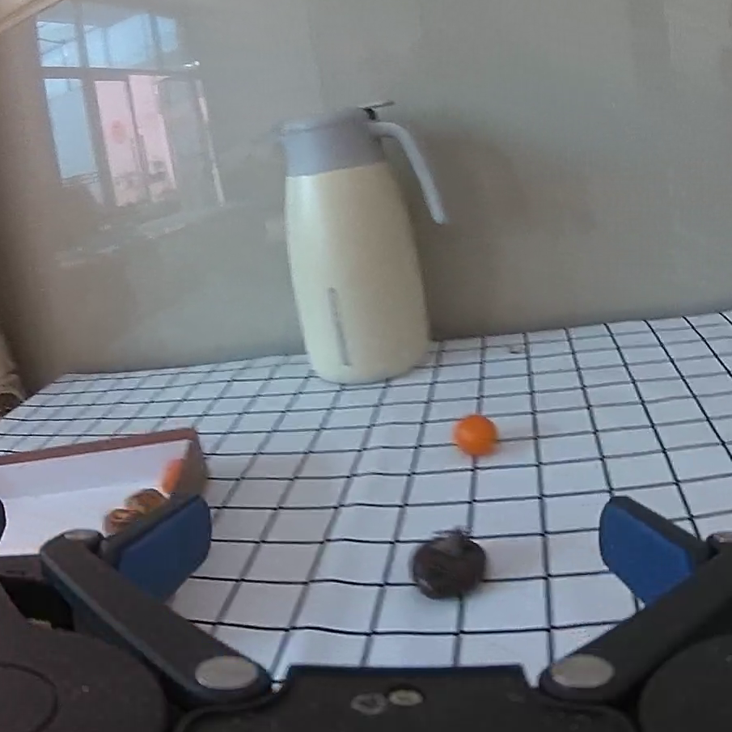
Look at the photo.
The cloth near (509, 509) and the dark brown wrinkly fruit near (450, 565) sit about 8.0 cm from each other.
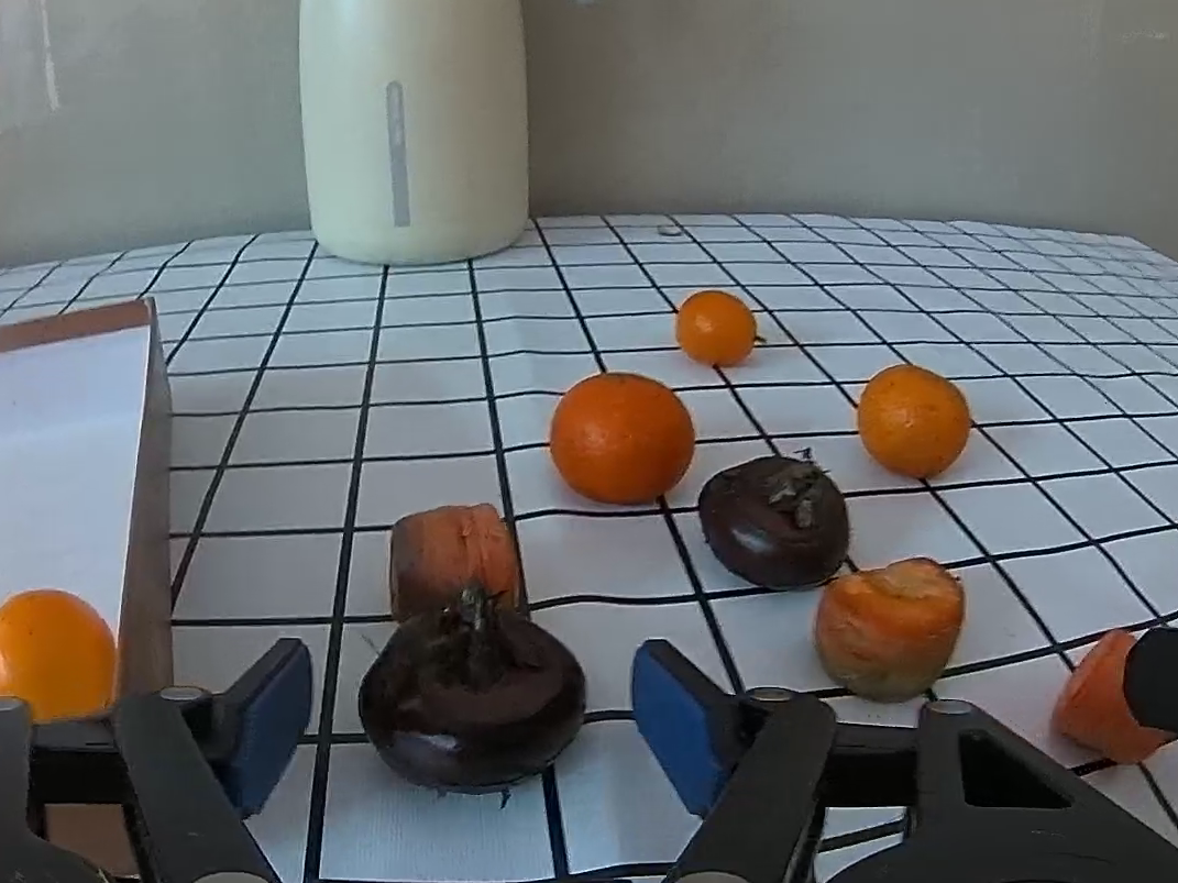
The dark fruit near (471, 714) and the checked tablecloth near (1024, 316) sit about 40.4 cm from each other.
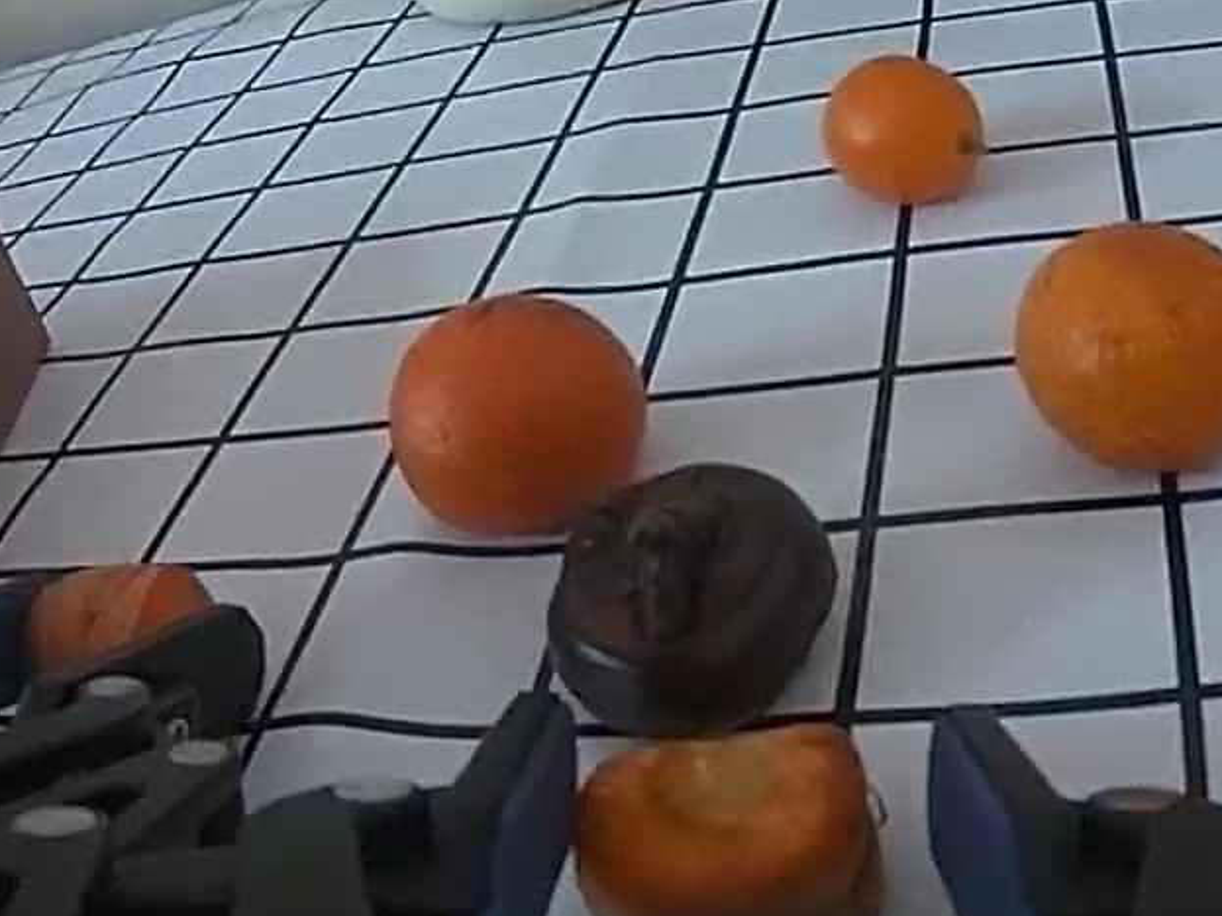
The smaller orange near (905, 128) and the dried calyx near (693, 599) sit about 13.4 cm from each other.
